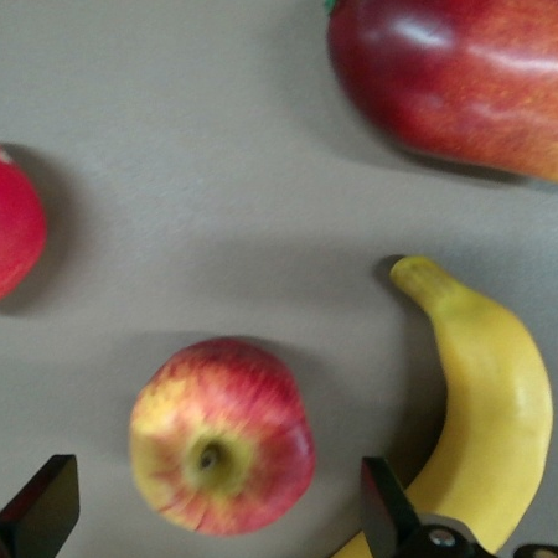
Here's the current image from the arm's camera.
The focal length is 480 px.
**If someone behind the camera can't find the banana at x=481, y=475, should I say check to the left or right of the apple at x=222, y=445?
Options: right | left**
right

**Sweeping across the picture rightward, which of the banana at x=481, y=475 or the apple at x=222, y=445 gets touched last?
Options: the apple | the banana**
the banana

